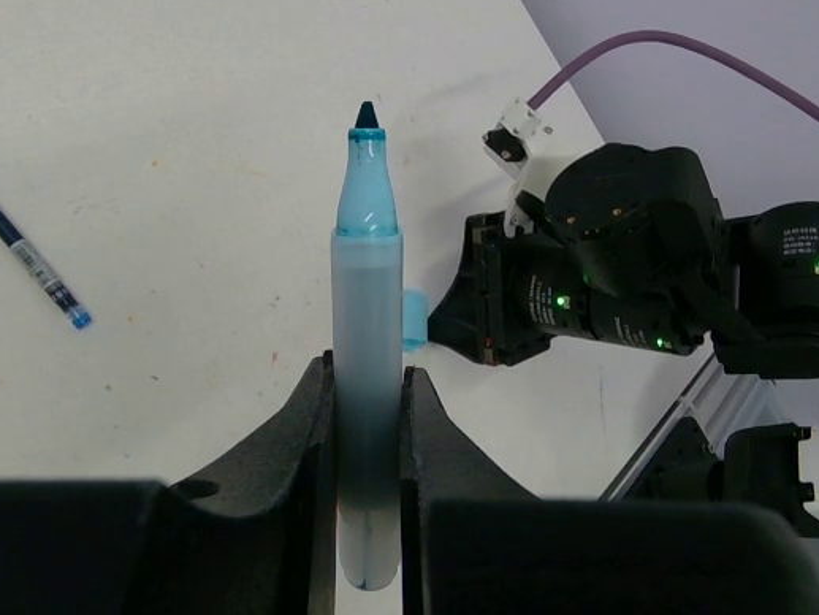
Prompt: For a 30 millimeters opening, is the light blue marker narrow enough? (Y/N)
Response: Y

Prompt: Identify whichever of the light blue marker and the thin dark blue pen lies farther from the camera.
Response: the thin dark blue pen

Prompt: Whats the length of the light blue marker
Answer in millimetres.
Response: 104 millimeters

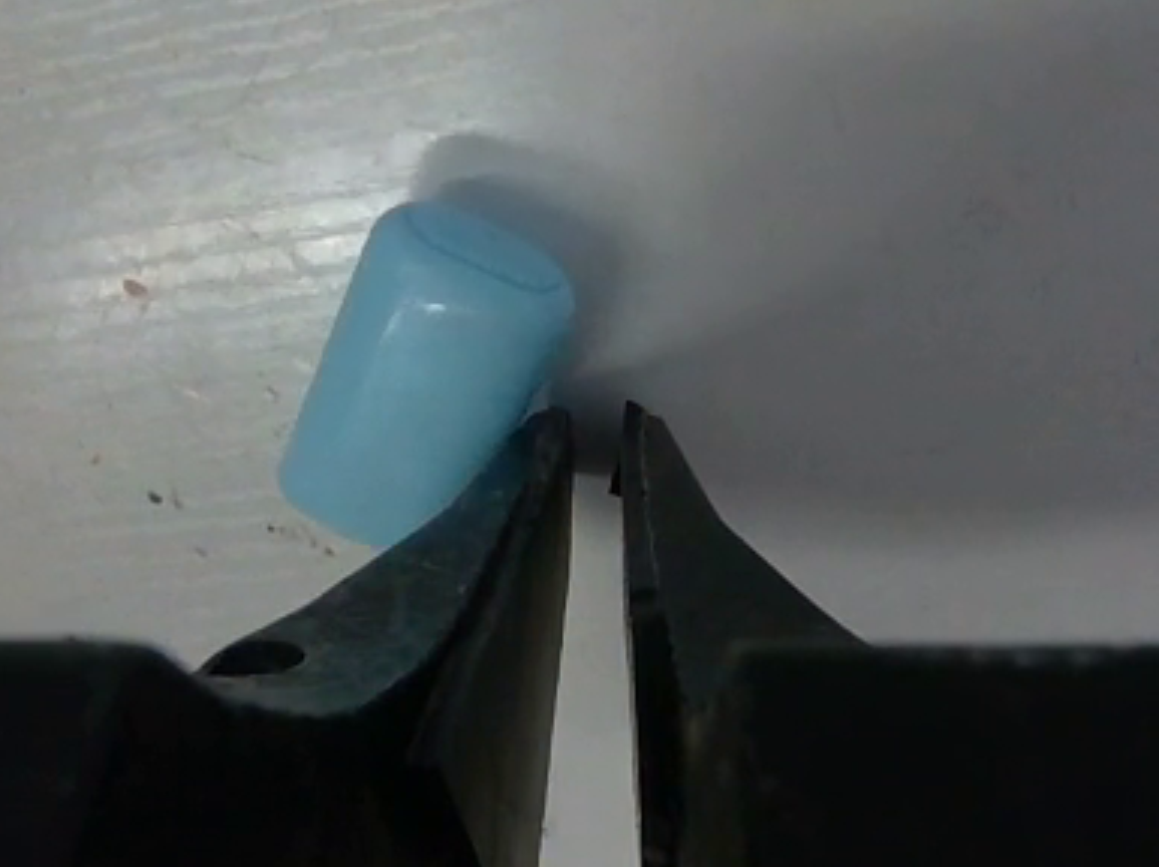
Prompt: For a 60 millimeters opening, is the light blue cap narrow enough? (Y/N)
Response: Y

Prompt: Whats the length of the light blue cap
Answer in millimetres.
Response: 40 millimeters

